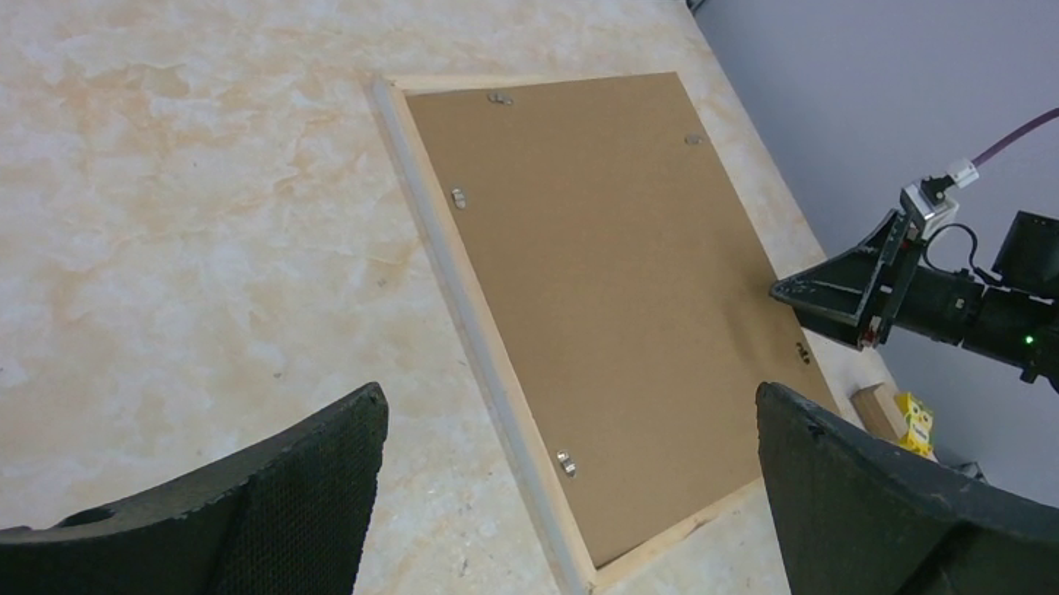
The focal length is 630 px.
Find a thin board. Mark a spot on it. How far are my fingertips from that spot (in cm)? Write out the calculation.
Where the fingertips would meet: at (572, 400), depth ≈ 14.9 cm
Thin board: at (610, 241), depth ≈ 60.2 cm
Ahead = object depth − fingertip depth = 60.2 − 14.9 = 45.3 cm
Right of the fingertips ≈ 3.7 cm
Down from the fingertips ≈ -9.2 cm
Straight-line distance = √(ahead² + right² + down²) = √(45.3² + 3.7² + (-9.2)²) = 46.4 cm
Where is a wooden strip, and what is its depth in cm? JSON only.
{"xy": [572, 566], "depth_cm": 45.9}
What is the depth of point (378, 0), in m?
0.56
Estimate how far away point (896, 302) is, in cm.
52.0
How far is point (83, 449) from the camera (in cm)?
34.1
